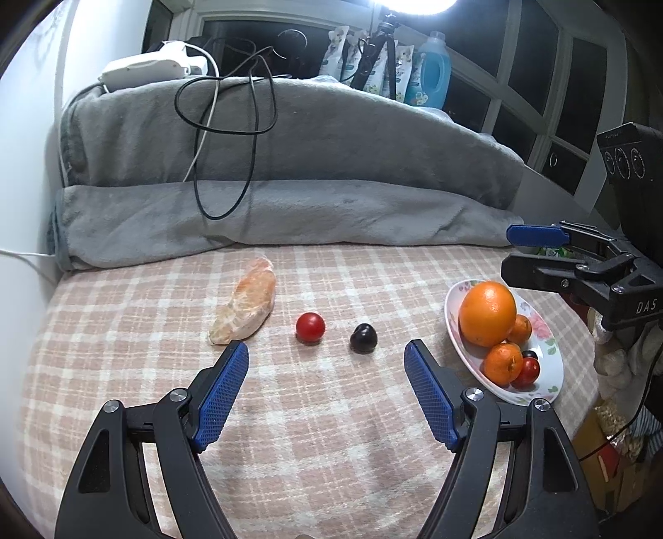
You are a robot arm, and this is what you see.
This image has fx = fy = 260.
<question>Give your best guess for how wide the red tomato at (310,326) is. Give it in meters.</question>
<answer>0.025 m.</answer>
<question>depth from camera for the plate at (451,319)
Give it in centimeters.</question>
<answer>22.7 cm.</answer>
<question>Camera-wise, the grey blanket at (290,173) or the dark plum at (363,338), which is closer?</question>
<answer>The dark plum.</answer>
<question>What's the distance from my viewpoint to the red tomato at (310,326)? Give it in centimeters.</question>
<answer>20.7 cm.</answer>
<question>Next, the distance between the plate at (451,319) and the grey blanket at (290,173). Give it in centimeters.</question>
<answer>25.6 cm.</answer>
